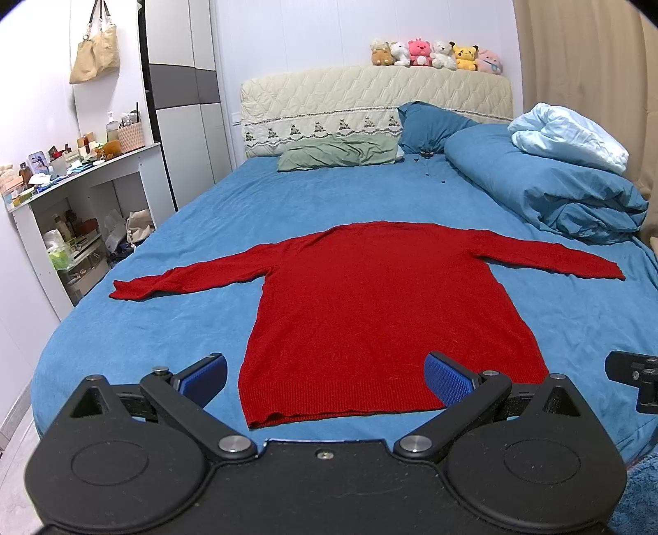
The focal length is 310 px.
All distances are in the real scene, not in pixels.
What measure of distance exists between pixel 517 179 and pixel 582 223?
0.232 m

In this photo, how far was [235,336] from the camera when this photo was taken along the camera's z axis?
478 millimetres

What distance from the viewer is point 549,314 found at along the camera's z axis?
1.432 ft

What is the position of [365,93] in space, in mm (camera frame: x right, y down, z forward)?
(240, -1189, 1594)

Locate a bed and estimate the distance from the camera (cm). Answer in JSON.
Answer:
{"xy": [173, 321], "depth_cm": 52.0}

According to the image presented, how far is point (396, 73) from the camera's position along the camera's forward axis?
1521mm

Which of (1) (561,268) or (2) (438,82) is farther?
(2) (438,82)

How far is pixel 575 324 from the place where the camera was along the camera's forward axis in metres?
0.404

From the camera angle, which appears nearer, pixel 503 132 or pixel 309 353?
pixel 309 353

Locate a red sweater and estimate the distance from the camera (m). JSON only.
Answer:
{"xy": [370, 313], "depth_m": 0.491}

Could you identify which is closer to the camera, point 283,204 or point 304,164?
point 283,204

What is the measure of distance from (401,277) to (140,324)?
51.6cm

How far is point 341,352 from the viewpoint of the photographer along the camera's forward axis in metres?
0.426

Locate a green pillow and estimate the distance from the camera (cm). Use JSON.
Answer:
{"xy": [337, 153], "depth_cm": 144.5}

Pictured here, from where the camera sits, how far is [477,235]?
26.54 inches

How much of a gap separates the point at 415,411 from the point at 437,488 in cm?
31.6

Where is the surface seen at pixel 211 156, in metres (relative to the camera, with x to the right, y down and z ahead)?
(-0.715, -0.819, 1.692)

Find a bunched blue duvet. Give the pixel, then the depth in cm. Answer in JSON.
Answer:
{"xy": [547, 189], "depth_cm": 62.7}

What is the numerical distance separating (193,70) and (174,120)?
17.09 inches

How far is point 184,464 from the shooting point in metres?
0.051

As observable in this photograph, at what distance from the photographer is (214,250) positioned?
75.7 centimetres
